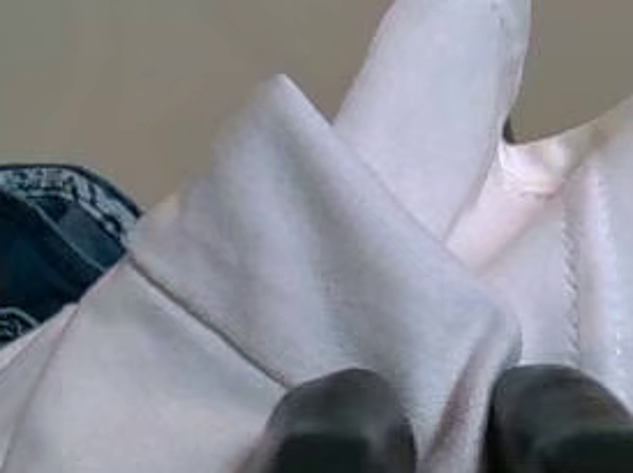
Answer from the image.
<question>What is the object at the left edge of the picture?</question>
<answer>It appears to be a dark blue fabric item with a pale pattern along its edge.</answer>
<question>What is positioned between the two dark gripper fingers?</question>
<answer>A fold of white fabric</answer>
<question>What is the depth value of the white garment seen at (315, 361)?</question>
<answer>10.8 cm</answer>
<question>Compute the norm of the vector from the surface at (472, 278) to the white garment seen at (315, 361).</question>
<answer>2.2 cm</answer>
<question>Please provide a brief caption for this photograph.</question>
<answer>Robot gripper at a folded white cloth</answer>
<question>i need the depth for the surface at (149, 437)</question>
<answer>11.4 cm</answer>
